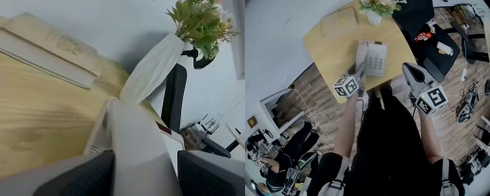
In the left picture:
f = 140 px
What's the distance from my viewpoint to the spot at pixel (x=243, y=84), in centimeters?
Roughly 222.3 cm.
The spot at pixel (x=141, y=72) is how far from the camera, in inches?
13.2 in or so.
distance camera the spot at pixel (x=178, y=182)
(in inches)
3.6 in from the camera.
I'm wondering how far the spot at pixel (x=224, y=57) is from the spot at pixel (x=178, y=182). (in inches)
About 57.8 in apart.
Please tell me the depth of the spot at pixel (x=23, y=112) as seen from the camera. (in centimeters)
About 19.2 cm.
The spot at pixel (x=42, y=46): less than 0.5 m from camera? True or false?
true
